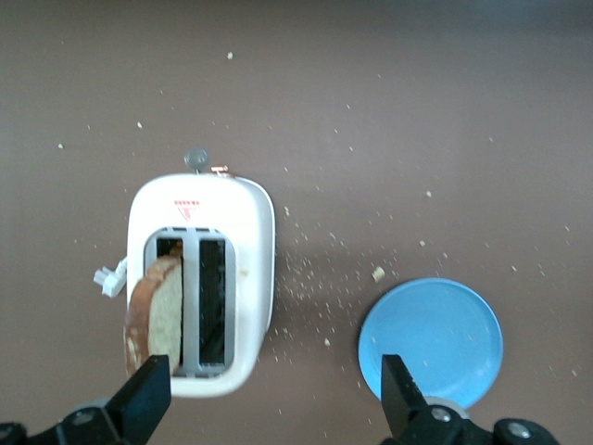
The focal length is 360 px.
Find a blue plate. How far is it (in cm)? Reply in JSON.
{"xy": [433, 322], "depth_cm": 50.3}
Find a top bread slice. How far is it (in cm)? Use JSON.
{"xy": [153, 317], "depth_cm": 28.3}
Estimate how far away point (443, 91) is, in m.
0.486
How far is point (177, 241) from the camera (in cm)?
36.2
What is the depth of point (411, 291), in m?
0.492
